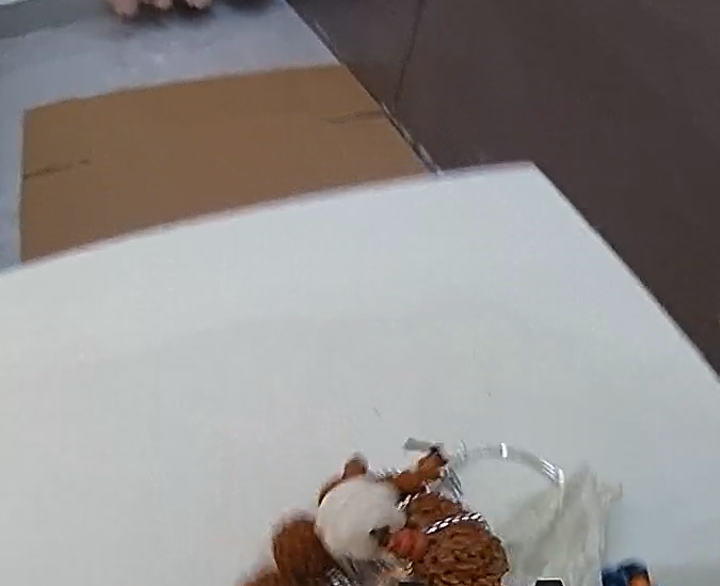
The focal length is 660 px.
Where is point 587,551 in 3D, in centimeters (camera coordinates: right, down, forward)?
(6.7, 7.6, 17.6)

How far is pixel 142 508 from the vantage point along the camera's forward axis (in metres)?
0.189

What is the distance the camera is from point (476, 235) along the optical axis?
0.986 ft

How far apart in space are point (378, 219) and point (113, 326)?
0.411 feet

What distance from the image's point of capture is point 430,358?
246 mm

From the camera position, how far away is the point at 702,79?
599mm

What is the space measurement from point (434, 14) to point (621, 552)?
39.61 inches

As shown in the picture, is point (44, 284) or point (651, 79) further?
point (651, 79)

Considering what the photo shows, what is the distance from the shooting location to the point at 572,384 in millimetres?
244

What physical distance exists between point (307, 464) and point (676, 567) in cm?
13.2

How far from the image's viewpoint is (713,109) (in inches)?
23.39

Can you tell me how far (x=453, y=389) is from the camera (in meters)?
0.236

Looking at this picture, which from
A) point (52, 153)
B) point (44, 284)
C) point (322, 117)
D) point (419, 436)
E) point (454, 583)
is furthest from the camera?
point (322, 117)

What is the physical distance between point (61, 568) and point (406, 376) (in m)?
0.137

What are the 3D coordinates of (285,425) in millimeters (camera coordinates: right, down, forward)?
(-26, 44, 218)

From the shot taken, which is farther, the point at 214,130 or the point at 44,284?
the point at 214,130

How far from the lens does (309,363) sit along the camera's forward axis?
0.237m

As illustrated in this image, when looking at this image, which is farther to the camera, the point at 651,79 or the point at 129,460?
the point at 651,79

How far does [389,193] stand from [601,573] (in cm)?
20.3

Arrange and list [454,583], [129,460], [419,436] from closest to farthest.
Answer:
1. [454,583]
2. [129,460]
3. [419,436]

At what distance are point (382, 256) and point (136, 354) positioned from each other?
0.111 metres

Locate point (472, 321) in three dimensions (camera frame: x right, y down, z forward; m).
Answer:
(0.045, 0.011, 0.262)

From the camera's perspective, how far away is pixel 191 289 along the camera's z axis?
0.255m
